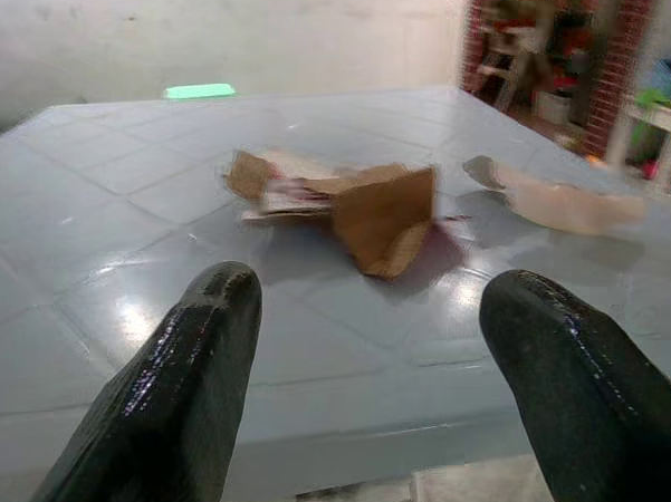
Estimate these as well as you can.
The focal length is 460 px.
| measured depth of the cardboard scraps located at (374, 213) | 34 centimeters. |
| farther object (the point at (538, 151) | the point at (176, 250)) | The point at (538, 151). |
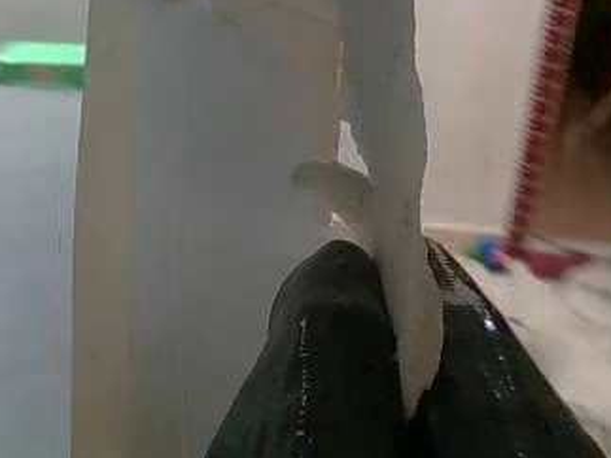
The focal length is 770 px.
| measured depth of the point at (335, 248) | 8 centimeters. |
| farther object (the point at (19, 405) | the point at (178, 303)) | The point at (19, 405). |
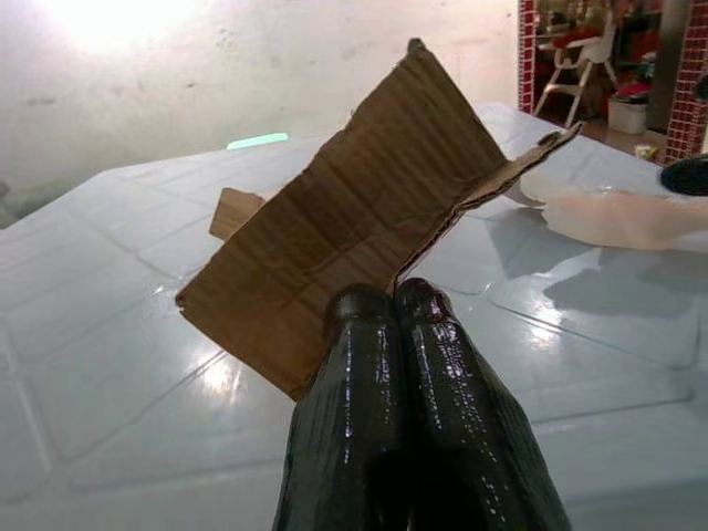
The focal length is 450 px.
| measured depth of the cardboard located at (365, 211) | 15 centimeters. |
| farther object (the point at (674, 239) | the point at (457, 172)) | The point at (674, 239). |
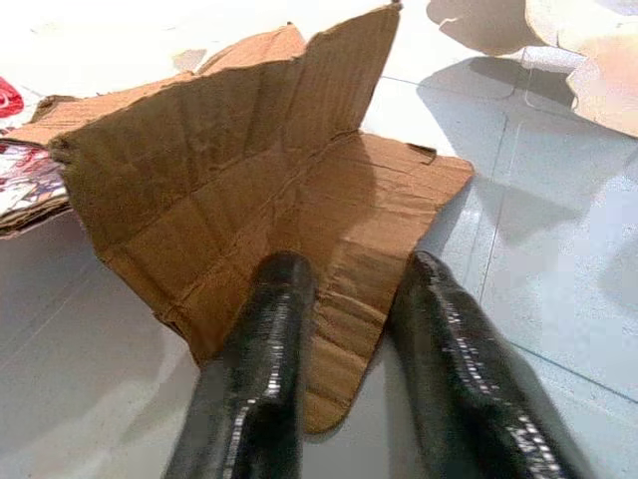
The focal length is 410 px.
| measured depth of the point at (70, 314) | 11 centimeters. |
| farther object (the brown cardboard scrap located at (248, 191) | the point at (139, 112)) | The brown cardboard scrap located at (248, 191). |
